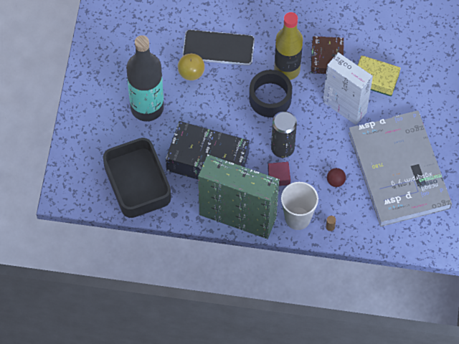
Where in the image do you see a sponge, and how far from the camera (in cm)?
(381, 74), 402.9 cm

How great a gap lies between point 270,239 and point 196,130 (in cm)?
29.1

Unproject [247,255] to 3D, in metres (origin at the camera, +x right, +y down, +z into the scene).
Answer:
(0.050, 0.228, 4.903)

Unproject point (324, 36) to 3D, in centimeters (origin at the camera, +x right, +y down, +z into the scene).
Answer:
(21.8, -31.2, 411.1)

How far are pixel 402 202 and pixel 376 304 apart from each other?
0.982m

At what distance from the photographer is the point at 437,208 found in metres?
3.915

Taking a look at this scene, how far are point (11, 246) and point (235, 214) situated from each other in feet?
4.056

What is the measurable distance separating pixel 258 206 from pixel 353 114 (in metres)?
0.369

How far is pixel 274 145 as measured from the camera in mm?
3940

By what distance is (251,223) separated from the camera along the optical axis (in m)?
3.851

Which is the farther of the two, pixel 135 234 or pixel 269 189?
pixel 135 234

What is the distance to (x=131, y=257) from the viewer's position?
4.898m

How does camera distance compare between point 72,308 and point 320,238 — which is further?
point 320,238

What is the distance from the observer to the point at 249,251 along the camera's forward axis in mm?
4907

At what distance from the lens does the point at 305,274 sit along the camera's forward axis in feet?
16.009

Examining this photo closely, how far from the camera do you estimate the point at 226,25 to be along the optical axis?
412.1cm

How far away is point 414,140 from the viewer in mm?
3971

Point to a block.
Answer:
(280,172)

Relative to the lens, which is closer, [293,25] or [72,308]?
[72,308]
